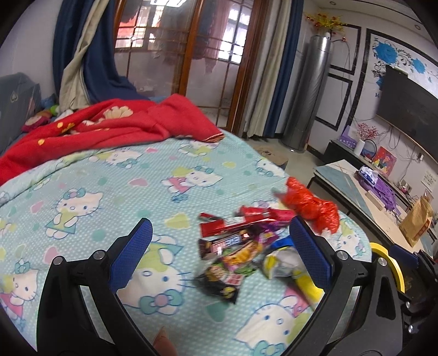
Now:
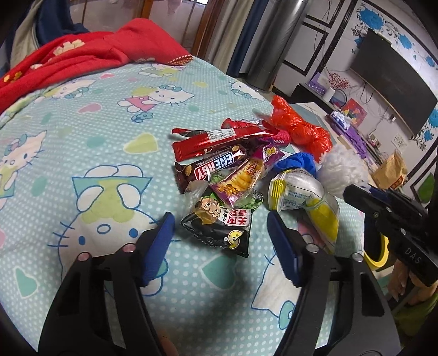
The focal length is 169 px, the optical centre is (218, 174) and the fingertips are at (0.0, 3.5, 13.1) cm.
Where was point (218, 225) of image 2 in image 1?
[219, 283]
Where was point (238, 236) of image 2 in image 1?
[231, 291]
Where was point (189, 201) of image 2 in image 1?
[204, 266]
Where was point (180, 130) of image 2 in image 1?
[206, 215]
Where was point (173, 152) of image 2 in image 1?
[199, 230]
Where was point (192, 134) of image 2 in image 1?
[214, 218]
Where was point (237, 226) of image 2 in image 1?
[232, 285]
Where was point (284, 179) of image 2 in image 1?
[276, 255]
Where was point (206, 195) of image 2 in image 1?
[216, 263]
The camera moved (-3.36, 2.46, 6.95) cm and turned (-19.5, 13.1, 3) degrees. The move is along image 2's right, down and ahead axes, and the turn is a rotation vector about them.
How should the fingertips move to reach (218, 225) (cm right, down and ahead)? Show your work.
Same point in image 1: (219, 283)
Lens distortion: large, but it mostly cancels out here
With the camera's turn undone = (219, 283) rotated by (19.5, -13.1, -3) degrees = (186, 216)
Disparity in x = 186 - 218 = -32 px
Pixels from centre = 186 - 218 = -32 px
Depth = (focal length · move right - pixels from centre · move ahead) / disparity = (169 · (-3.36) - (-32) · 6.95) / (-32) = (-567.84 - (-222.4)) / (-32) = -345.44 / (-32) = 10.8 cm
Right of the camera = (x - centre x) · depth / focal length = (218 - 218) · 10.8 / 169 = 0.0 cm
Down from the camera = (y - centre y) · depth / focal length = (225 - 174) · 10.8 / 169 = 3.3 cm
From the fingertips = (right, down, depth) - fingertips = (0.0, 3.3, 10.8) - (0.0, 3.5, 13.1) = (0.0, -0.2, -2.3) cm
Between the fingers? yes
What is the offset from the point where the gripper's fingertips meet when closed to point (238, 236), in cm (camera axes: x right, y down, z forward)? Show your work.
Same point in image 1: (231, 291)
Lens distortion: large, but it mostly cancels out here
With the camera's turn undone = (231, 291) rotated by (19.5, -13.1, -3) degrees = (197, 220)
Disparity in x = 197 - 238 = -41 px
Pixels from centre = 197 - 218 = -21 px
Depth = (focal length · move right - pixels from centre · move ahead) / disparity = (169 · (-3.36) - (-21) · 6.95) / (-41) = (-567.84 - (-145.95)) / (-41) = -421.89 / (-41) = 10.3 cm
Right of the camera = (x - centre x) · depth / focal length = (238 - 218) · 10.3 / 169 = 1.2 cm
Down from the camera = (y - centre y) · depth / focal length = (236 - 174) · 10.3 / 169 = 3.8 cm
From the fingertips = (right, down, depth) - fingertips = (1.2, 3.8, 10.3) - (0.0, 3.5, 13.1) = (1.2, 0.3, -2.8) cm
Between the fingers? maybe
